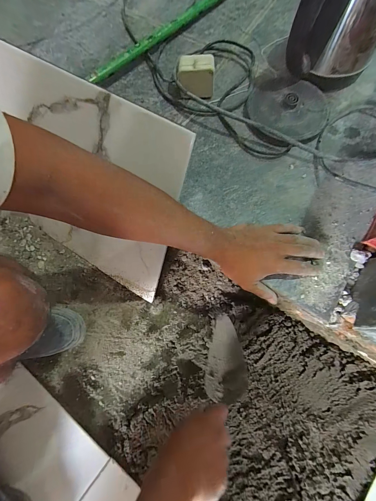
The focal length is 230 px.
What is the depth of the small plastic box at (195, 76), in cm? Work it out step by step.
Opposite edges: (202, 54), (202, 98)
Physical size: about 8.4 cm
Size in pixels = 98 - 54 = 44 px
Distance from the camera = focal length * physical size / size in pixels = 230 * 8.4 / 44 = 43.9 cm
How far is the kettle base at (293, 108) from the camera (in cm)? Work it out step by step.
Opposite edges: (247, 110), (328, 110)
Physical size: about 15.0 cm
Size in pixels = 328 - 247 = 81 px
Distance from the camera = focal length * physical size / size in pixels = 230 * 15.0 / 81 = 42.6 cm
